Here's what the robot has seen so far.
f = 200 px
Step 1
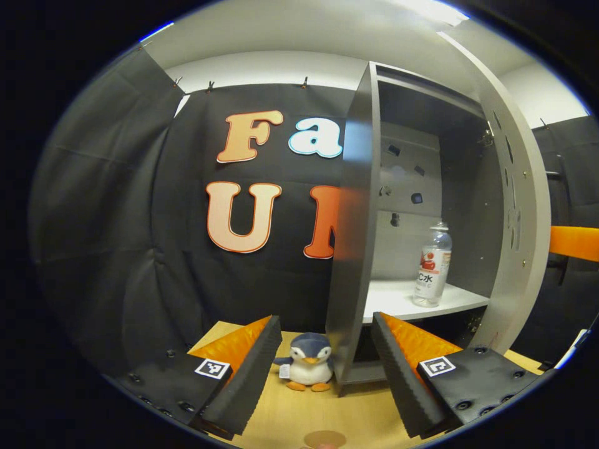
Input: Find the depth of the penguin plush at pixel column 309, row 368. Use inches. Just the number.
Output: 14
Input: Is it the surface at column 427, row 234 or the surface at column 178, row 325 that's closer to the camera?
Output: surface at column 427, row 234
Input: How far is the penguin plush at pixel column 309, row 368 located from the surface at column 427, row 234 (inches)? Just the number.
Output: 23
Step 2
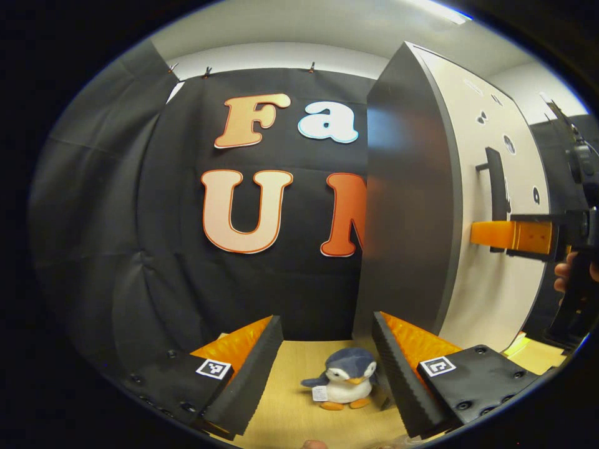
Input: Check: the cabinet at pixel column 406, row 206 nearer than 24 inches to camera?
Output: Yep
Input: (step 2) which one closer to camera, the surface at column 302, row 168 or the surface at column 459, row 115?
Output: surface at column 459, row 115
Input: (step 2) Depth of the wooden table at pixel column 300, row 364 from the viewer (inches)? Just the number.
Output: 19
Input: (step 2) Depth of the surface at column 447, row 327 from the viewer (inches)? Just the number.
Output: 7
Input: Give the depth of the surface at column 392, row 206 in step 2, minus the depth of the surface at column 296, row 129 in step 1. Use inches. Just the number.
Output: -17
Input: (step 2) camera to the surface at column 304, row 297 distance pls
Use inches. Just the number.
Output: 25
